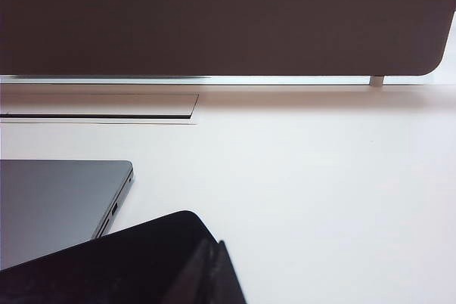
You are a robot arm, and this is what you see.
Lining my fingers up with the silver laptop near column 59, row 203 takes a sideways move of 16.7 centimeters to the left.
Only counting the approach direction, the silver laptop near column 59, row 203 is forward of the fingertip plane by 16.6 centimeters.
